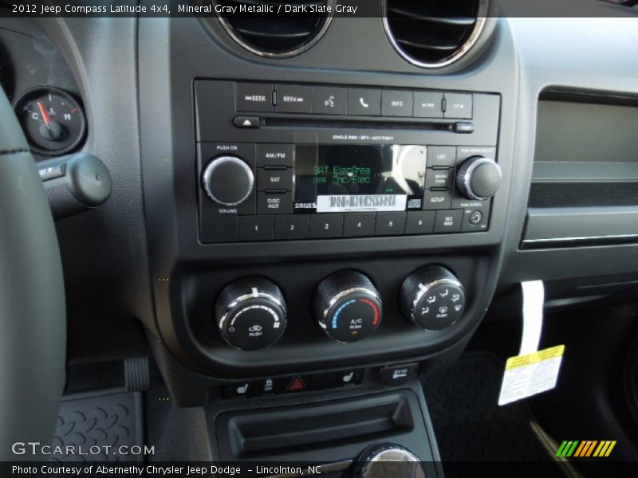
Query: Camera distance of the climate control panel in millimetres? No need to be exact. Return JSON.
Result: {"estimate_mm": 675}
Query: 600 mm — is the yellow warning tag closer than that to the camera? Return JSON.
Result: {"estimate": false}
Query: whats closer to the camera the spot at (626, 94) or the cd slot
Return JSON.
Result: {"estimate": "cd slot"}
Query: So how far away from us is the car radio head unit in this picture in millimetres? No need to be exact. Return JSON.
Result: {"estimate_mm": 653}
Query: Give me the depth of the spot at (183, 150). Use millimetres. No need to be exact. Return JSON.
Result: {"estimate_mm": 610}
